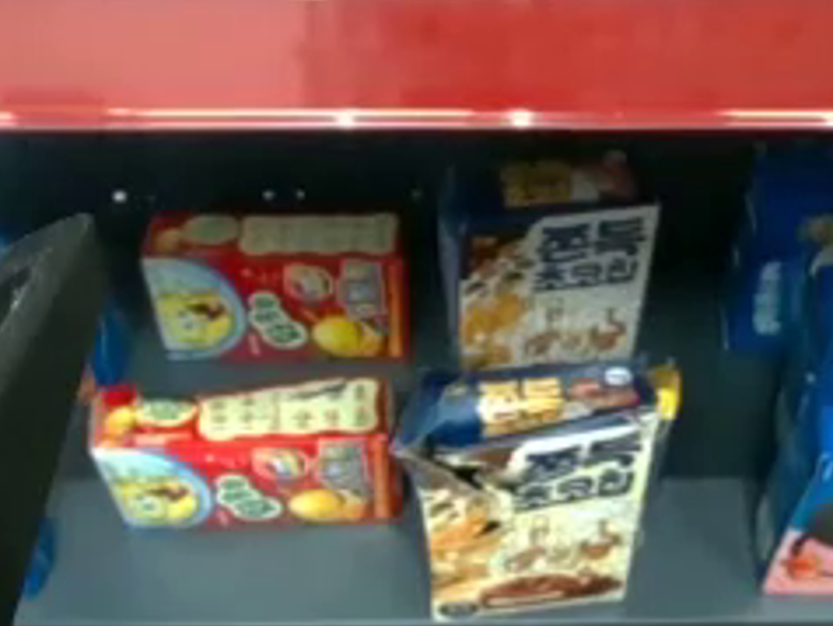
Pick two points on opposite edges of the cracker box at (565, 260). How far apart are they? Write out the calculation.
Real span ≈ 10.8 cm
Edge pixels: (446, 268), (652, 255)
Span in the image = sqrt((652 - 446)^2 + (268 - 255)^2) = 206 px
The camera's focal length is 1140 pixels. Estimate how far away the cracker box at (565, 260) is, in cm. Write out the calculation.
Distance from the camera = focal length * real span / span in the image = 1140 * 10.8 / 206 = 59.8 cm
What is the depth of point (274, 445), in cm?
55.2
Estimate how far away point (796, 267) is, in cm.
63.4
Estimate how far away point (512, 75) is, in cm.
26.7
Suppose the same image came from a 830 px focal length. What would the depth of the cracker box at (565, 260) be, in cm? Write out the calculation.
Distance from the camera = focal length * real span / span in the image = 830 * 10.8 / 206 = 43.5 cm
